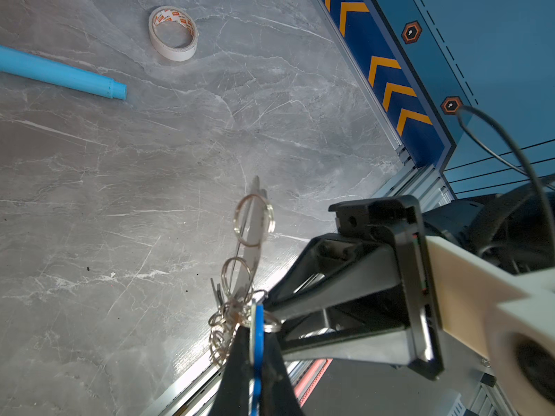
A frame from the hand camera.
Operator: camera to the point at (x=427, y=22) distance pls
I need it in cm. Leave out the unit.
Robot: 57.7
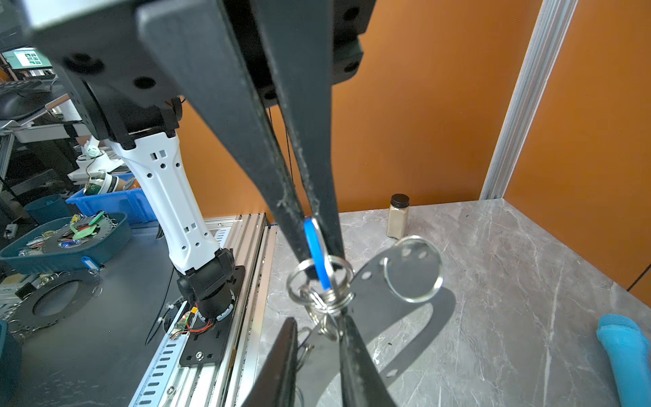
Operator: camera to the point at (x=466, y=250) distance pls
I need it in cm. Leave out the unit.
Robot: 54.9
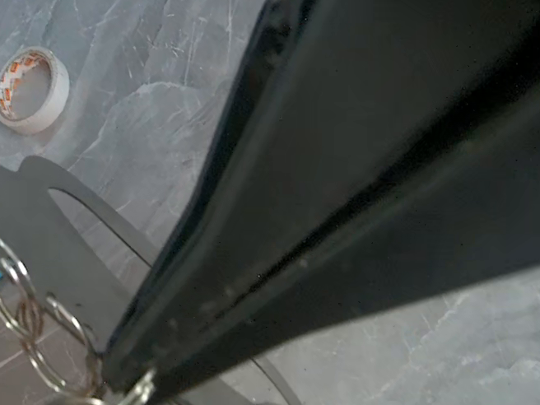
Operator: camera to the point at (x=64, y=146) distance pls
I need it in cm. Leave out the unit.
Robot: 55.6
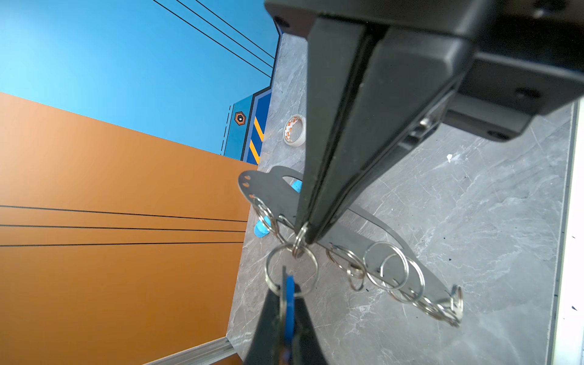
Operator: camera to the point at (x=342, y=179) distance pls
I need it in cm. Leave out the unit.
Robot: 7.4
